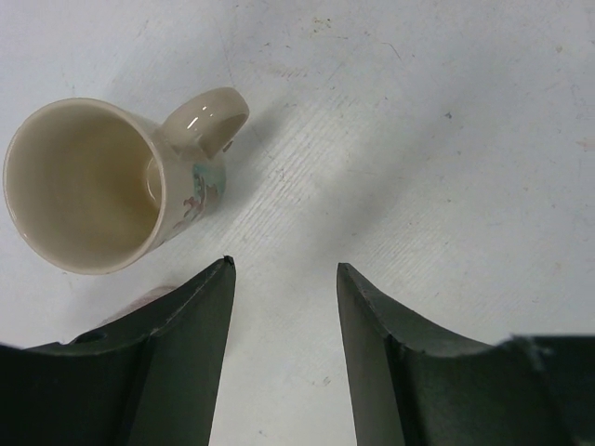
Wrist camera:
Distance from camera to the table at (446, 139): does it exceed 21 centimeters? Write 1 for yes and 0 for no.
1
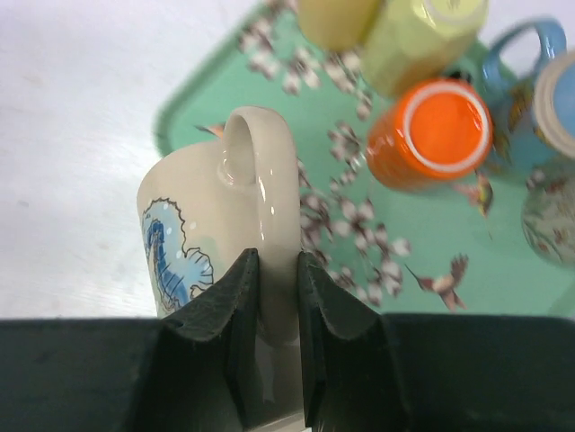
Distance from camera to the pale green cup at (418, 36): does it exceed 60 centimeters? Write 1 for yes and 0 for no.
0
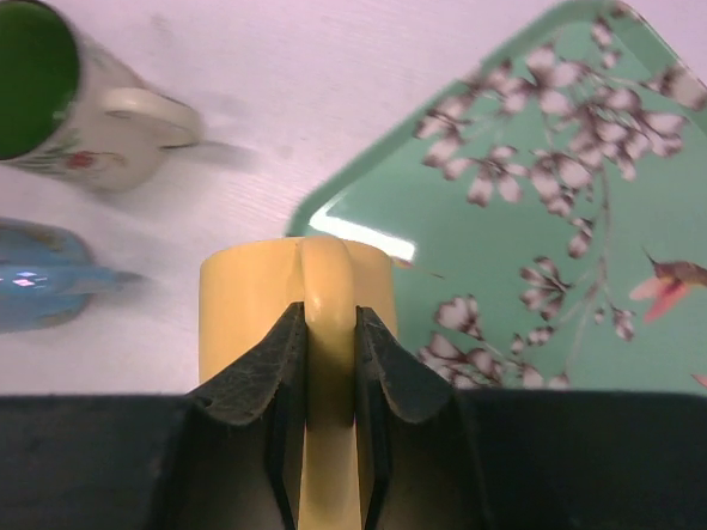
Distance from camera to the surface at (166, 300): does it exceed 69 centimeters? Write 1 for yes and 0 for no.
0
